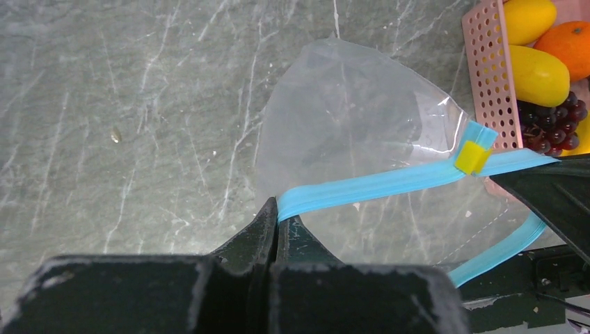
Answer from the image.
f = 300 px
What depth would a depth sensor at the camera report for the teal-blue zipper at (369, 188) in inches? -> The depth of the teal-blue zipper at (369, 188) is 5.6 inches.
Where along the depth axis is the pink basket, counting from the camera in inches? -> The depth at the pink basket is 15.5 inches.
